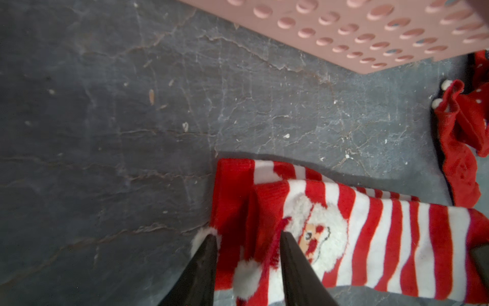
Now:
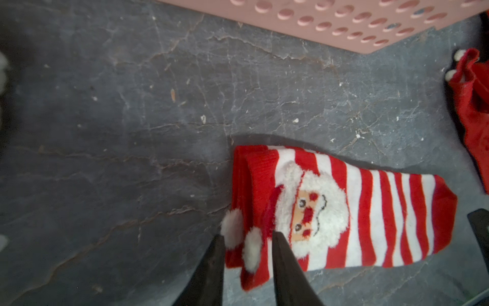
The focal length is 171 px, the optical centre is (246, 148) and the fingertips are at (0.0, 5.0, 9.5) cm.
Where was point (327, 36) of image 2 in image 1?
[327, 51]
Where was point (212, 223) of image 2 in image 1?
[185, 243]
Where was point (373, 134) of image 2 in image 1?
[362, 155]
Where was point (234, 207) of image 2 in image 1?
[210, 226]
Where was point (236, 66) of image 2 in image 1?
[228, 71]
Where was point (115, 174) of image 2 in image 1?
[71, 184]
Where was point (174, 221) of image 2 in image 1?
[141, 241]
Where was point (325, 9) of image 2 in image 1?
[329, 24]
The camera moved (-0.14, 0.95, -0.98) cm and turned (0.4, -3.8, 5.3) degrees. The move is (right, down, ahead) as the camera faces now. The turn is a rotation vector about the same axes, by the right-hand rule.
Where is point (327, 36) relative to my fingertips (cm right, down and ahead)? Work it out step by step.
Match in image 1: (327, 51)
Lens distortion: small
Without the rotation = (327, 51) rotated by (-0.4, 3.8, -5.3) degrees = (331, 42)
Disparity in y = 42 - 36 = 6 px, too small to triangulate
Estimated depth ~ 12.6 cm
Right of the camera ~ 5.9 cm
Down from the camera ~ -7.7 cm
Offset = (right, down, depth) - fingertips = (5.9, -7.7, 12.6) - (0.0, 5.0, 9.5) = (5.9, -12.7, 3.1) cm
Between the fingers? no
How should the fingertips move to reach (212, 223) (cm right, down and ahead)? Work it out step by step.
Match in image 1: (185, 243)
Lens distortion: small
Without the rotation = (185, 243) rotated by (-0.4, 3.8, -5.3) degrees = (206, 247)
Disparity in y = 247 - 223 = 24 px
Pixels from centre = 247 - 148 = 99 px
Depth = (focal length * move down - pixels from centre * move ahead) / disparity = (171 * 0.95 - 99 * (-0.98)) / 24 = (162.45 - (-97.02)) / 24 = 259.47 / 24 = 10.8 cm
Right of the camera ~ -2.2 cm
Down from the camera ~ 4.4 cm
Offset = (right, down, depth) - fingertips = (-2.2, 4.4, 10.8) - (0.0, 5.0, 9.5) = (-2.2, -0.6, 1.3) cm
Between the fingers? maybe
